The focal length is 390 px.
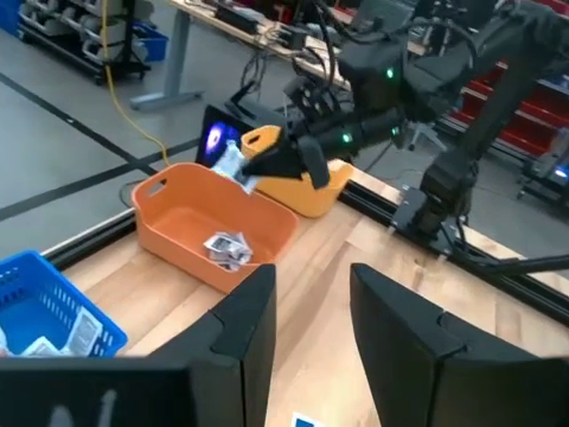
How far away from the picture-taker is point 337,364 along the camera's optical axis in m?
0.47

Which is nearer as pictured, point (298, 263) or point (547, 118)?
point (298, 263)

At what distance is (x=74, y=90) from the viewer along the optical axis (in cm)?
258.0

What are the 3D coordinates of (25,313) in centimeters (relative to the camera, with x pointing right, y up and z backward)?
(-26.7, -10.3, -38.9)

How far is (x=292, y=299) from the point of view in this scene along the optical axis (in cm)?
53.0

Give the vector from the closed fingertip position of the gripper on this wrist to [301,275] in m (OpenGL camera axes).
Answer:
(0.017, -0.073, -0.465)

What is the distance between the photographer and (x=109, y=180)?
1.95 metres

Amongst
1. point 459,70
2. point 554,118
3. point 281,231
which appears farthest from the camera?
point 554,118

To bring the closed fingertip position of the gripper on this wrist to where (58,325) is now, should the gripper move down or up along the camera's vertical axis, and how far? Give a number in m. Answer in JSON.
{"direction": "down", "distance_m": 0.095}

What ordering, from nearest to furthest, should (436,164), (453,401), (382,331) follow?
(453,401) < (382,331) < (436,164)

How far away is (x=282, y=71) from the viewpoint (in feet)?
11.63

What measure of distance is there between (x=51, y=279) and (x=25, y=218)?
57.74 inches

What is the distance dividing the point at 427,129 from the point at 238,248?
146.42 inches

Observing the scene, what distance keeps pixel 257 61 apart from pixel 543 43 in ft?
5.58

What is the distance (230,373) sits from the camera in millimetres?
54

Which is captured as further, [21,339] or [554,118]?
[554,118]

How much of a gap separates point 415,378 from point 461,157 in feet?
2.23

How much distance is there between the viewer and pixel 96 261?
475 mm

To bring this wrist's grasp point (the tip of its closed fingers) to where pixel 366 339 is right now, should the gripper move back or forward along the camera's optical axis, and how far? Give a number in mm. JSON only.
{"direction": "back", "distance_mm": 19}

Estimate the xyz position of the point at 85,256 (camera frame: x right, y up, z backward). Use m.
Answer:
(-0.248, -0.054, -0.474)

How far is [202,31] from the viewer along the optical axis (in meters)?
4.50

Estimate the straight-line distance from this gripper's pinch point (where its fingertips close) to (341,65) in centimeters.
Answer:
36.4

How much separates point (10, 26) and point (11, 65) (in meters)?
0.65

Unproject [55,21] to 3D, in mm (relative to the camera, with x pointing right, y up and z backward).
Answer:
(-1655, 1380, -2733)

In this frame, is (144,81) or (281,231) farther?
(144,81)

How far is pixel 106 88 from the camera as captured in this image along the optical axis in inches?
108.47

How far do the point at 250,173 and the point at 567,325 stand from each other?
637 mm
